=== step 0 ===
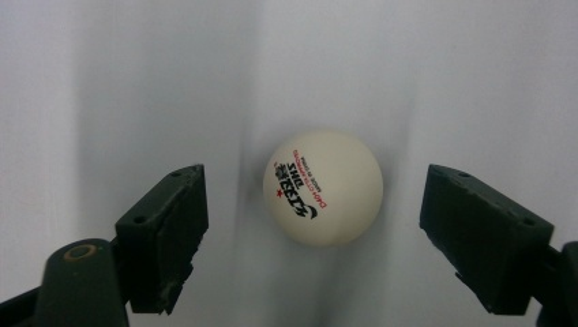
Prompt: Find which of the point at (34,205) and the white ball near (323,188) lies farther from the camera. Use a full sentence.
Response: Measured from the camera, the farther of the point at (34,205) and the white ball near (323,188) is the point at (34,205).

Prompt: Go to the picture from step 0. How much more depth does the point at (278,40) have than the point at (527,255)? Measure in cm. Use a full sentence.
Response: The depth of the point at (278,40) exceeds that of the point at (527,255) by 5.8 cm.

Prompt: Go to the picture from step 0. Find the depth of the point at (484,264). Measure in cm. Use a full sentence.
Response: The camera is separated from the point at (484,264) by 7.1 cm.

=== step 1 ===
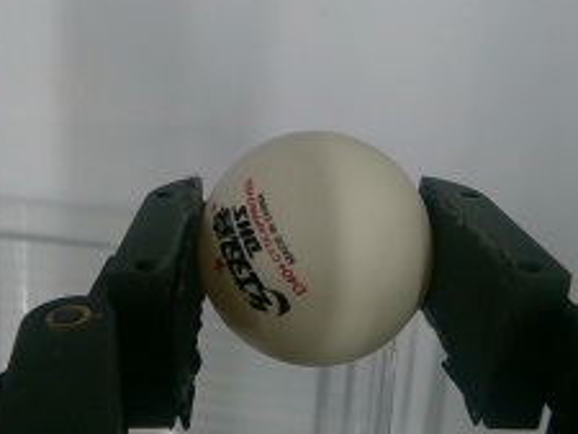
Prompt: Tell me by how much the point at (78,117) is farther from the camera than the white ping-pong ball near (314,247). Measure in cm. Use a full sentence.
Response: In this image, the point at (78,117) is behind the white ping-pong ball near (314,247) by roughly 23.1 cm.

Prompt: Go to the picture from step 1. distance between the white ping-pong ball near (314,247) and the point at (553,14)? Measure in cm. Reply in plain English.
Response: Straight-line distance, the white ping-pong ball near (314,247) to the point at (553,14): 24.3 cm.

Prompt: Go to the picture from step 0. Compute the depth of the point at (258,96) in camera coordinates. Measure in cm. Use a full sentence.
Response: The camera is separated from the point at (258,96) by 12.5 cm.

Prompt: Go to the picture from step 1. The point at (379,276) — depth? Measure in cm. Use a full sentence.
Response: The image puts the point at (379,276) at a depth of 7.7 cm.

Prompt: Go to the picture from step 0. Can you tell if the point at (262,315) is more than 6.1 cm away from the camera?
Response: Yes.

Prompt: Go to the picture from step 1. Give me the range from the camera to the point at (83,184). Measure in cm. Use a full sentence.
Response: The point at (83,184) has a depth from the camera of 31.6 cm.

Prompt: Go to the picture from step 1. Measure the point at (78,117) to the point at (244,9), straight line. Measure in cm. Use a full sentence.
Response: The Euclidean distance from the point at (78,117) to the point at (244,9) measures 11.2 cm.

